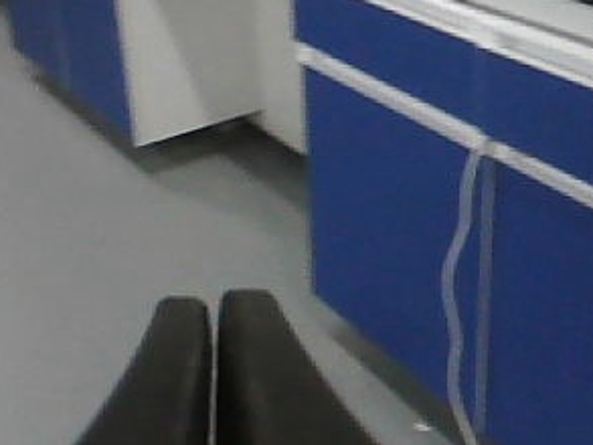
**Question:** depth from camera for point (x=77, y=5)
(Unit: metres) Format: JSON
**Answer:** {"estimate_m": 2.20}

**Question:** How far apart are point (x=419, y=164) and point (x=77, y=5) in real space, point to point, in metres? Format: JSON
**Answer:** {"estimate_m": 1.16}

**Question:** Along the viewing direction, how far away is point (x=419, y=164), in metres? Format: JSON
**Answer:** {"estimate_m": 1.34}

**Question:** Distance of point (x=31, y=389) relative to point (x=490, y=363), in metres? Format: JSON
**Answer:** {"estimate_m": 0.75}

**Question:** Camera distance of point (x=17, y=85), in metres? Format: JSON
**Answer:** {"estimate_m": 2.69}

**Question:** closer to camera: point (x=468, y=253) or point (x=31, y=389)? Format: JSON
**Answer:** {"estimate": "point (x=468, y=253)"}

**Question:** How far off is point (x=17, y=85) from point (x=27, y=407), in metres? Format: JSON
**Answer:** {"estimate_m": 1.33}

